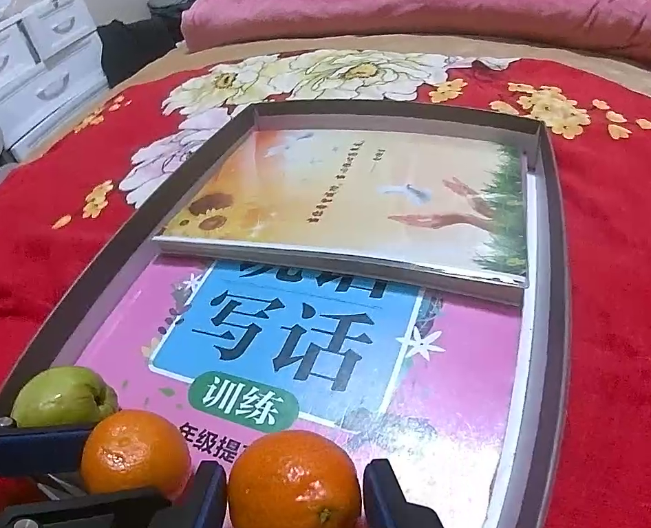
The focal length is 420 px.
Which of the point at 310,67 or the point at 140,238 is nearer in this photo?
the point at 140,238

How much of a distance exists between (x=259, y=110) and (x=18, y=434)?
0.972ft

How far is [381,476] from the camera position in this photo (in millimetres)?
98

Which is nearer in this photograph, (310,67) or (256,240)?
(256,240)

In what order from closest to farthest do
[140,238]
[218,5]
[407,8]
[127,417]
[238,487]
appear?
[238,487] → [127,417] → [140,238] → [407,8] → [218,5]

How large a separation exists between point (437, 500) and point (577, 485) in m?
0.053

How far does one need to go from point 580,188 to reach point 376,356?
0.177 m

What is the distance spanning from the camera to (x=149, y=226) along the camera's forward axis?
24.9 cm

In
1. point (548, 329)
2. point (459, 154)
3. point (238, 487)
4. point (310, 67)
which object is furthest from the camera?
point (310, 67)

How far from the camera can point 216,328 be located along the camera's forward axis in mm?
196

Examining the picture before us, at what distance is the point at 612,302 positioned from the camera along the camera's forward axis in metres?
0.167

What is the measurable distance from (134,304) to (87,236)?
0.318 feet

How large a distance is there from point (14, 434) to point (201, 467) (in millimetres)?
75

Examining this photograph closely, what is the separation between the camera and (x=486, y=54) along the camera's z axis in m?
0.463

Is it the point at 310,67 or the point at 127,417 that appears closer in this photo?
the point at 127,417

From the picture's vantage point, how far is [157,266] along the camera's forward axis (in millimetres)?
243

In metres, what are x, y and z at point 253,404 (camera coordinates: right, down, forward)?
(-0.029, 0.057, 0.162)

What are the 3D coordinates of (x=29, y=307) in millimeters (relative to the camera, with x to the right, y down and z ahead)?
(-218, 21, 258)

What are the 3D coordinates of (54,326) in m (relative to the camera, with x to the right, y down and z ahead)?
(-0.141, 0.026, 0.187)

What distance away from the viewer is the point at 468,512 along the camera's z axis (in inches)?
4.70

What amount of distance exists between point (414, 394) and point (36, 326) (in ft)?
0.845

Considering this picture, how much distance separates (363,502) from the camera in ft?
0.334

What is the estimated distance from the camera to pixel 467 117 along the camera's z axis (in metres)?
0.278
